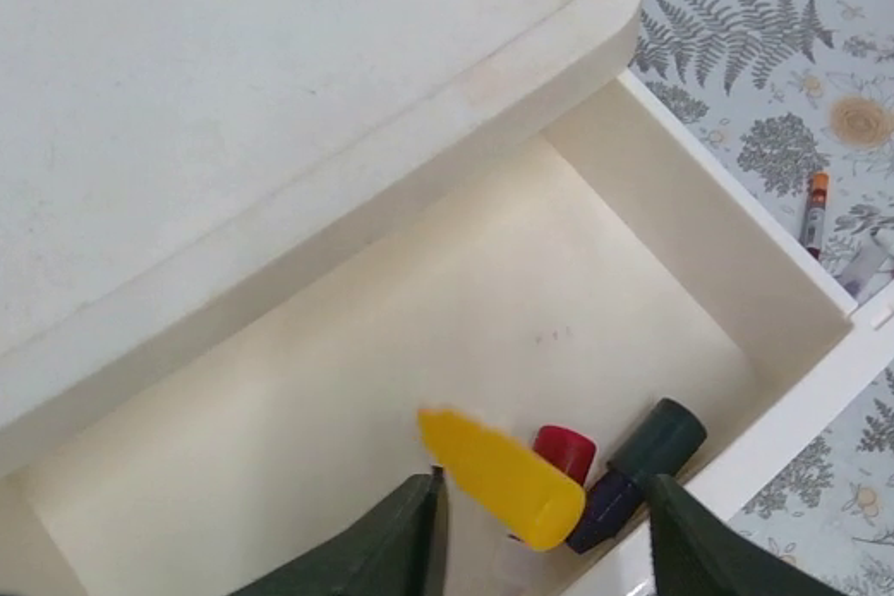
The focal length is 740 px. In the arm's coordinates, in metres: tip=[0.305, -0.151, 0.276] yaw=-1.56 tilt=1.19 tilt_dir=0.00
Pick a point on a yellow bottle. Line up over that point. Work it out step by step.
Yellow bottle: pixel (524, 492)
Spot straight below the gripper: (541, 524)
Gap right in the image ≈ -0.005 m
Gap up in the image ≈ 0.010 m
Image right, in the arm's axes = (cos(yaw), sin(yaw)) = (cos(-1.56), sin(-1.56)) = (0.011, -1.000)
Image up, in the arm's axes = (-sin(yaw), cos(yaw)) = (1.000, 0.011)
Move = gap right × image right + gap up × image up = -0.005 × (0.011, -1.000) + 0.010 × (1.000, 0.011) = (0.010, 0.005) m
Goal = tip + move = (0.305, -0.151) + (0.010, 0.005) = (0.315, -0.146) m
Distance to move = √(0.010² + 0.005²) = 0.011 m
Lined up before the move (within 0.02 m)? 0.011 < 0.02, so yes
